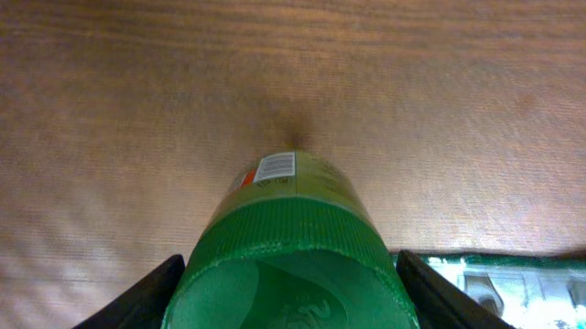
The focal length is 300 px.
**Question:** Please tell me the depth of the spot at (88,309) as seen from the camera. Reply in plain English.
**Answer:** 21.8 cm or so.

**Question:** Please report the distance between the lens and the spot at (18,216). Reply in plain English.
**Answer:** The spot at (18,216) sits about 20.0 cm away.

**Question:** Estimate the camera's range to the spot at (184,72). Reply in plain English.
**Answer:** Estimated at 17.3 cm.

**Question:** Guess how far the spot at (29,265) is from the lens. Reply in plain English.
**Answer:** The spot at (29,265) sits about 21.0 cm away.

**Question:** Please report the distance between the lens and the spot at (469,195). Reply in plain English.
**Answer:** 18.7 cm from the camera.

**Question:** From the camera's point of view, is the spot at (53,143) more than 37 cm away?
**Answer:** Nope.

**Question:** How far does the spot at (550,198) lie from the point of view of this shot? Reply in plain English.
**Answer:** Estimated at 18.6 cm.

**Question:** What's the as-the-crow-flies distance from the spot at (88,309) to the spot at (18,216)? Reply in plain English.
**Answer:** About 8.2 cm, straight-line.

